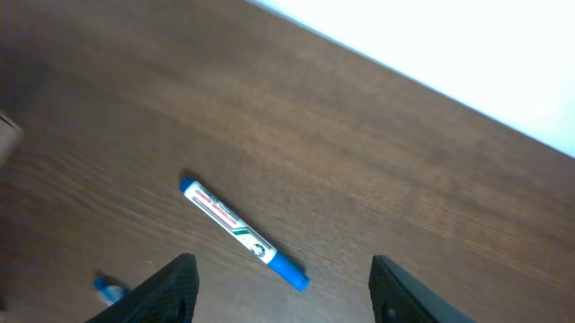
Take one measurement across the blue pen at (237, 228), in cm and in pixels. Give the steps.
Actual size: about 14.0 cm
Edges: (183, 181), (305, 286)
Size in pixels = sqrt((305 - 183)^2 + (286 - 181)^2) = 161 px
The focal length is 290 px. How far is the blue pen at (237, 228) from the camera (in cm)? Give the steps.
Distance from the camera = focal length * actual size / size in pixels = 290 * 14.0 / 161 = 25.2 cm
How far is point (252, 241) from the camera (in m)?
0.247
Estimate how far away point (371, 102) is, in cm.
30.3
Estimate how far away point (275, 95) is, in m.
0.288
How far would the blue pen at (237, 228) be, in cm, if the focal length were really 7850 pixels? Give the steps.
Distance from the camera = focal length * actual size / size in pixels = 7850 * 14.0 / 161 = 682.6 cm
